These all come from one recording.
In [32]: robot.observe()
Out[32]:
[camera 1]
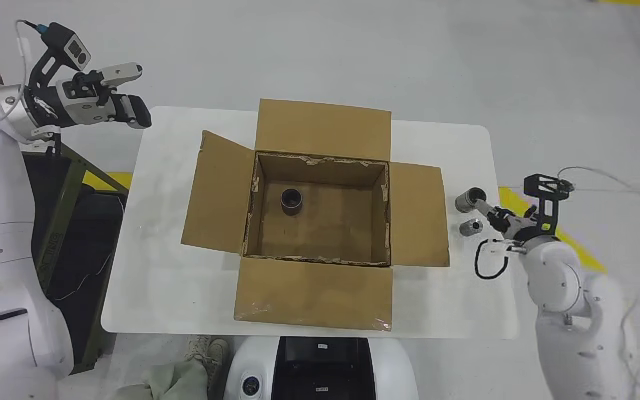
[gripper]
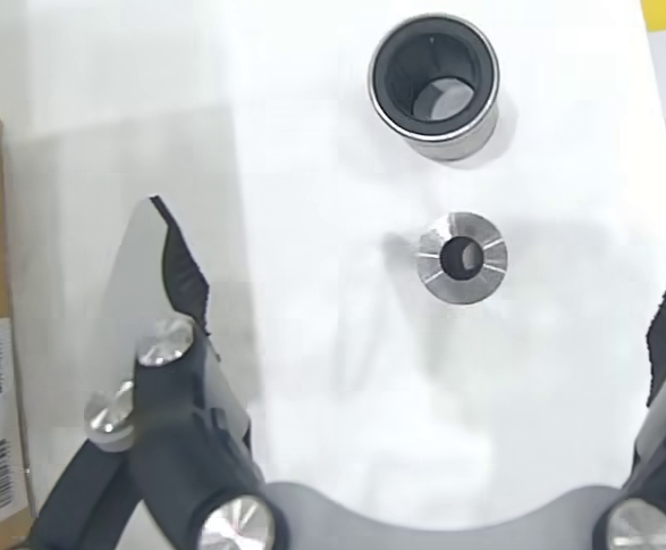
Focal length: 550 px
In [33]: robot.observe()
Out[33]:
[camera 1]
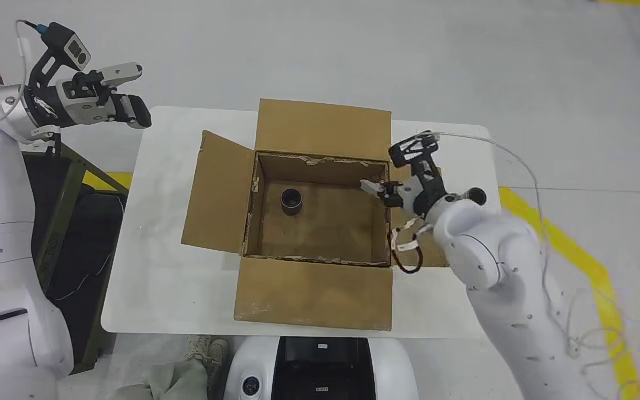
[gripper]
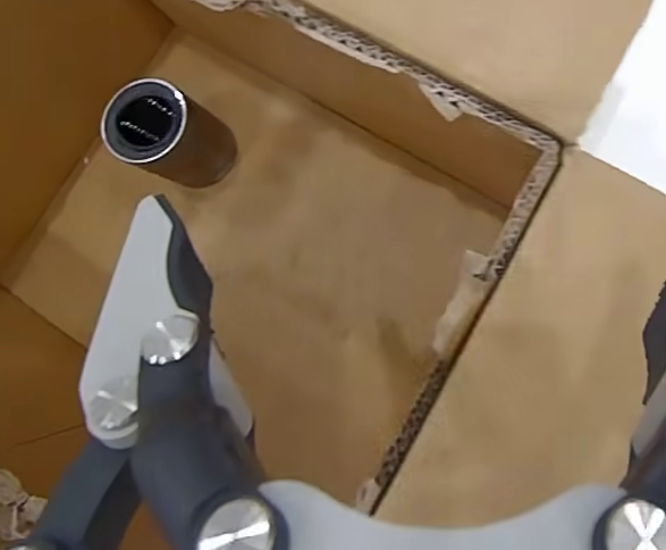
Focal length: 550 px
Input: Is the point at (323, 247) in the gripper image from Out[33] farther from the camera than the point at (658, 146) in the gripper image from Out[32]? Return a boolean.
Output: True
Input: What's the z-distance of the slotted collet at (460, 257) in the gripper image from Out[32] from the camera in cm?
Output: Roughly 22.2 cm
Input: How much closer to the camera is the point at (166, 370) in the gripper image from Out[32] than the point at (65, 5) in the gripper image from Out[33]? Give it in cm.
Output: 23.5 cm
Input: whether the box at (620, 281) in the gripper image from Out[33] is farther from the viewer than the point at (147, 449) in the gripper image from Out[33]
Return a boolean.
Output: True
